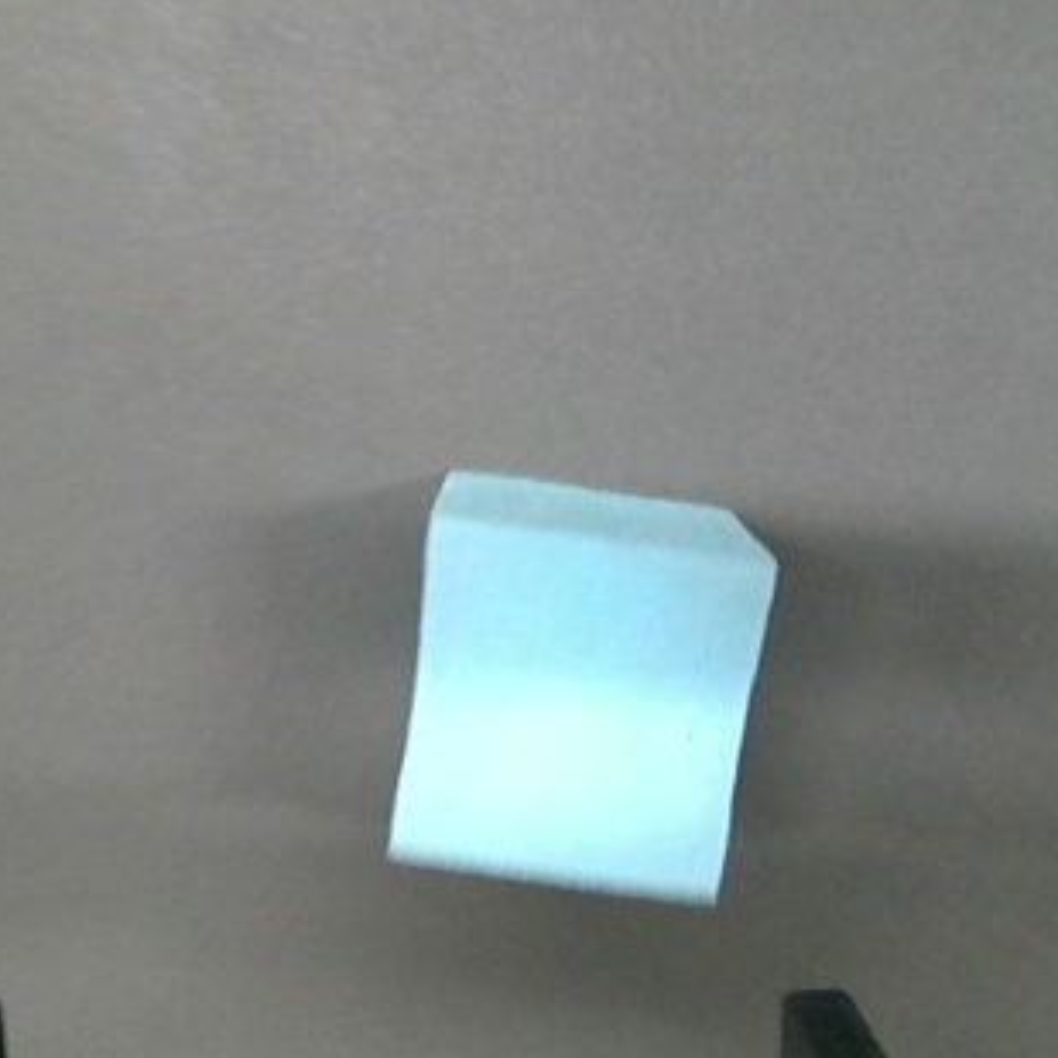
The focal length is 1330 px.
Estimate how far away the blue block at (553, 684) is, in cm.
21.6
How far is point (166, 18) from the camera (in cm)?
25.6
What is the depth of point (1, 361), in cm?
27.1
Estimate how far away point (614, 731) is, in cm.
21.8
